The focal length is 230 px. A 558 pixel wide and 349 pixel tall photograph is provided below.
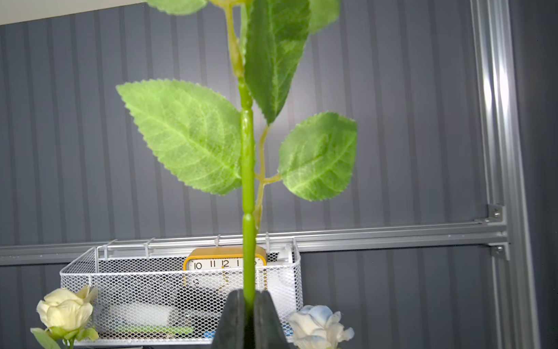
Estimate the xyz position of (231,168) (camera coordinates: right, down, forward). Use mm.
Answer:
(-18, -2, 83)

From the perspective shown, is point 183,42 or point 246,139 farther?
point 183,42

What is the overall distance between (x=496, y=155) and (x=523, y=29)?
0.19 metres

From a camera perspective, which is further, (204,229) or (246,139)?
(204,229)

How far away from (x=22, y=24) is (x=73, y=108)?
0.21 m

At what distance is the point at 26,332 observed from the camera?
1.467 ft

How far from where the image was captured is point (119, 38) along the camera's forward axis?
0.45m

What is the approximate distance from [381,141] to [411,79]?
121 mm

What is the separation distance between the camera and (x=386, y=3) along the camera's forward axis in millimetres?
459

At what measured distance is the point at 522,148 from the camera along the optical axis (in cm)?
44.2

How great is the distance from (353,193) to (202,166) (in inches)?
16.85

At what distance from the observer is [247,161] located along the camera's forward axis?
0.08 m

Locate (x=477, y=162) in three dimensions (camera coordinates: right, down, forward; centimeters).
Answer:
(36.9, -2.2, 48.1)

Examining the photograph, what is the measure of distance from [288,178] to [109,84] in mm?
535

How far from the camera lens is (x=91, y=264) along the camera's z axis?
1.353 feet

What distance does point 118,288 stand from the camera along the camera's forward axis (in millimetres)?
338

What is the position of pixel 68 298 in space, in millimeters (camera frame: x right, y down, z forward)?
(-276, 152, 272)

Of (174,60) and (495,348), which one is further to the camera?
(495,348)

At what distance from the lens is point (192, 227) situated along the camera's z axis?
0.46 m

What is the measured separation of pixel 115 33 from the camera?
44.5 cm

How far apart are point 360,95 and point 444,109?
15.6 centimetres
